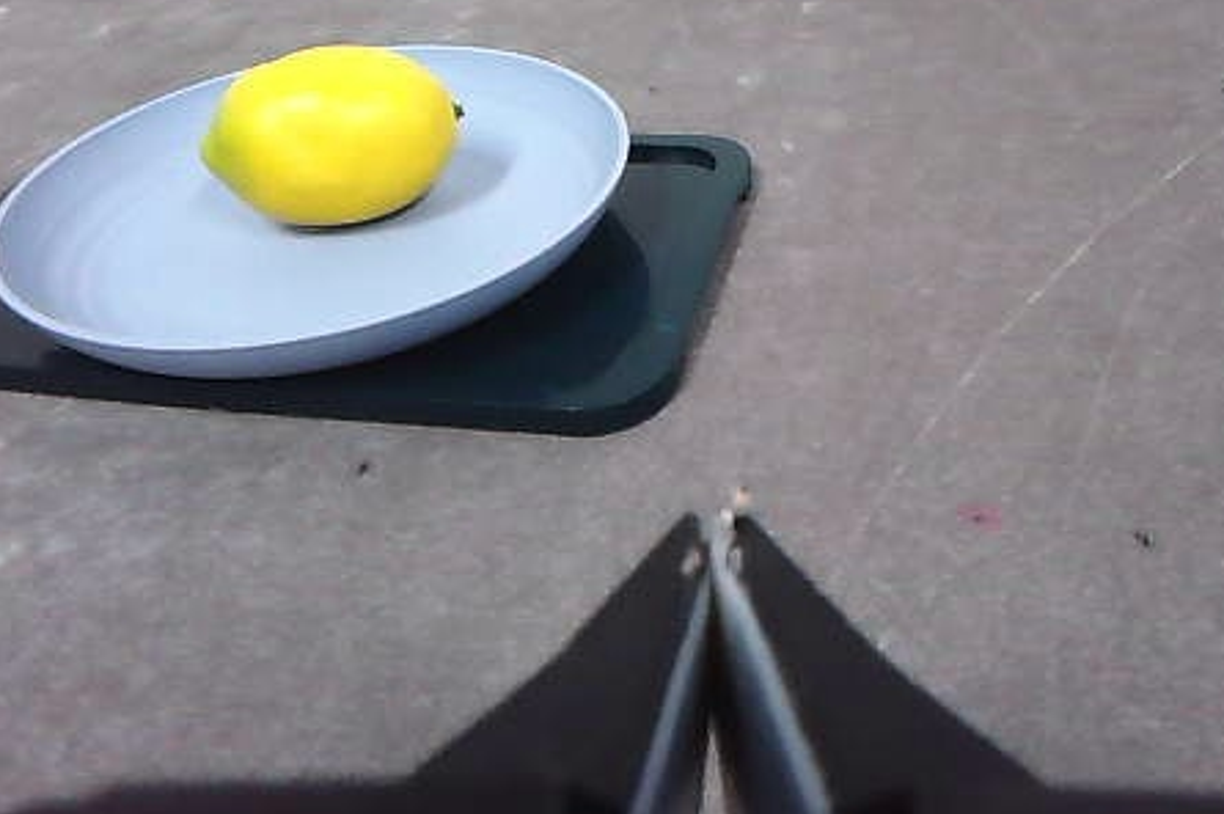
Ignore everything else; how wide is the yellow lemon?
approx. 77 mm
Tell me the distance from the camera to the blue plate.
approx. 401 mm
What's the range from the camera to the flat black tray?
approx. 353 mm
